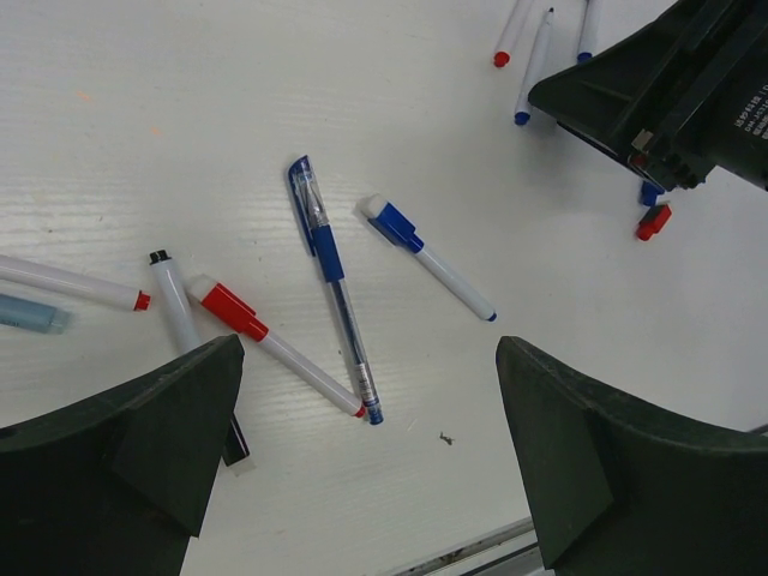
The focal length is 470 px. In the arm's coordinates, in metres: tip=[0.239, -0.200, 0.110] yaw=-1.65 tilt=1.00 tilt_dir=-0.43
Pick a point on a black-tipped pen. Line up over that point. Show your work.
Black-tipped pen: pixel (173, 300)
Where the gripper would land: (281, 330)
Error right in the image ≈ -0.051 m
Error up in the image ≈ 0.015 m
Image right, in the arm's axes = (cos(yaw), sin(yaw)) = (cos(-1.65), sin(-1.65)) = (-0.079, -0.997)
Image up, in the arm's axes = (-sin(yaw), cos(yaw)) = (0.997, -0.079)
Move = error right × image right + error up × image up = -0.051 × (-0.079, -0.997) + 0.015 × (0.997, -0.079) = (0.019, 0.050) m
Goal = tip + move = (0.239, -0.200) + (0.019, 0.050) = (0.258, -0.150) m
Length of the move = √(0.019² + 0.050²) = 0.053 m
Already lined up (within 0.02 m)? 0.053 ≥ 0.02, so no
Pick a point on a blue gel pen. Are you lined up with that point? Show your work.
Blue gel pen: pixel (327, 255)
Where the gripper would land: (281, 330)
Error right in the image ≈ 0.021 m
Error up in the image ≈ 0.038 m
Image right, in the arm's axes = (cos(yaw), sin(yaw)) = (cos(-1.65), sin(-1.65)) = (-0.079, -0.997)
Image up, in the arm's axes = (-sin(yaw), cos(yaw)) = (0.997, -0.079)
Move = error right × image right + error up × image up = 0.021 × (-0.079, -0.997) + 0.038 × (0.997, -0.079) = (0.036, -0.024) m
Goal = tip + move = (0.239, -0.200) + (0.036, -0.024) = (0.275, -0.224) m
Length of the move = √(0.036² + (-0.024)²) = 0.043 m
Lined up (within 0.02 m)? 0.043 ≥ 0.02, so no
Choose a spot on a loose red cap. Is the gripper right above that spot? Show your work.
Loose red cap: pixel (654, 222)
Where the gripper would land: (281, 330)
Error right in the image ≈ 0.293 m
Error up in the image ≈ 0.076 m
Image right, in the arm's axes = (cos(yaw), sin(yaw)) = (cos(-1.65), sin(-1.65)) = (-0.079, -0.997)
Image up, in the arm's axes = (-sin(yaw), cos(yaw)) = (0.997, -0.079)
Move = error right × image right + error up × image up = 0.293 × (-0.079, -0.997) + 0.076 × (0.997, -0.079) = (0.053, -0.298) m
Goal = tip + move = (0.239, -0.200) + (0.053, -0.298) = (0.292, -0.498) m
Length of the move = √(0.053² + (-0.298)²) = 0.303 m
Lined up (within 0.02 m)? 0.303 ≥ 0.02, so no
